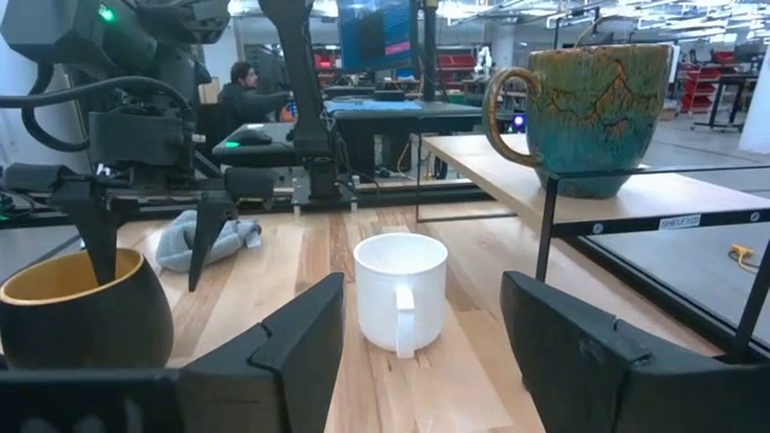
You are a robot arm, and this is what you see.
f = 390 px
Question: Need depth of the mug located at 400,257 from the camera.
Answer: 40 centimeters

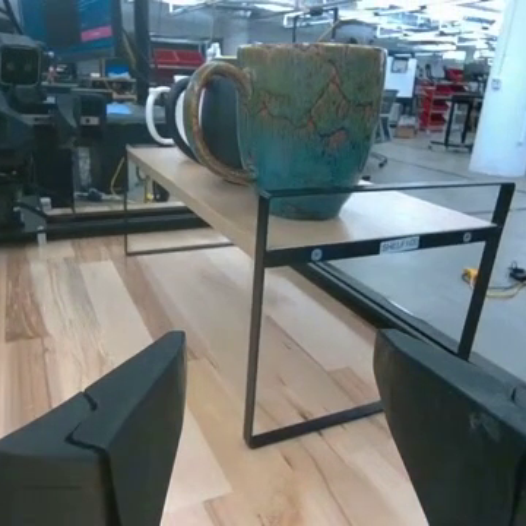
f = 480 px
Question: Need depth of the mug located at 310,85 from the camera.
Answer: 29 centimeters

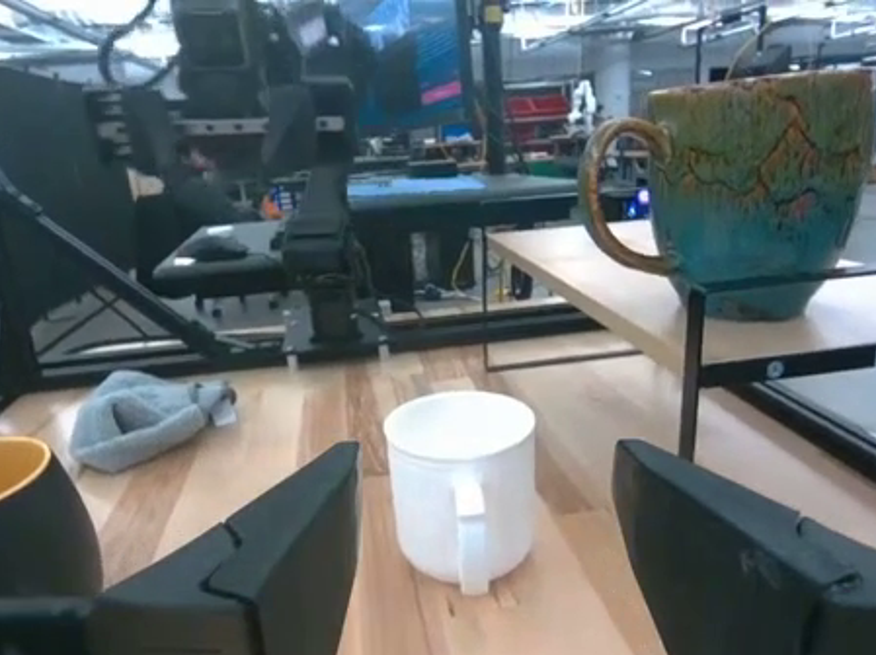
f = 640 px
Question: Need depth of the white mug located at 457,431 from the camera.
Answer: 40 centimeters

